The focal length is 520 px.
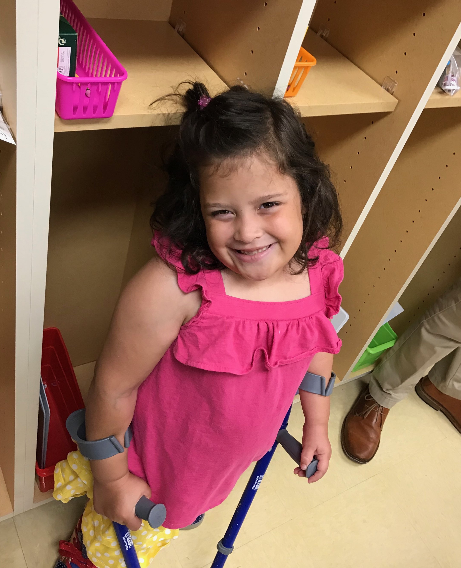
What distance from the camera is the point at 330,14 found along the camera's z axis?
1.19m

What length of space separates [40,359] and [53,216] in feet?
1.55

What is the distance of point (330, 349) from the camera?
99cm

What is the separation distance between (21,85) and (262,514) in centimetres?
138

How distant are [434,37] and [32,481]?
52.3 inches

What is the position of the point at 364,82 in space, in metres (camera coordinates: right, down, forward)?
(0.28, -0.43, 1.10)

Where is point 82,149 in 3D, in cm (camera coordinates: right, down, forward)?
(-34, -31, 120)

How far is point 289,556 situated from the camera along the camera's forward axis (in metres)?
1.51

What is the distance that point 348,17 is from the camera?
3.77 feet

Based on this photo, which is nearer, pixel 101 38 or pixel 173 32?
pixel 101 38

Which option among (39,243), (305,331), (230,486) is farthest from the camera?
(230,486)

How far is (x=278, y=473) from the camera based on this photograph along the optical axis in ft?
5.52

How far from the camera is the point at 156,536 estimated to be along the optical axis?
116 centimetres

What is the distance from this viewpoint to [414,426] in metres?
1.96

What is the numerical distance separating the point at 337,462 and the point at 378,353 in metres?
0.43

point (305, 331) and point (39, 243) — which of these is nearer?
point (39, 243)

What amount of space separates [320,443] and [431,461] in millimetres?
904

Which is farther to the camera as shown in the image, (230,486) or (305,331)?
(230,486)

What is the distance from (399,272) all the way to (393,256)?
0.05 m

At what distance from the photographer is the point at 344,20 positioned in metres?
1.16

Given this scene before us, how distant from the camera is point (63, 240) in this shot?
4.54 feet

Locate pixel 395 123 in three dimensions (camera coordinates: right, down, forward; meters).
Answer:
(0.35, -0.34, 1.11)

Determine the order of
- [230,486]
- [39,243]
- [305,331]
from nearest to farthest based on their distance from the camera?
[39,243], [305,331], [230,486]
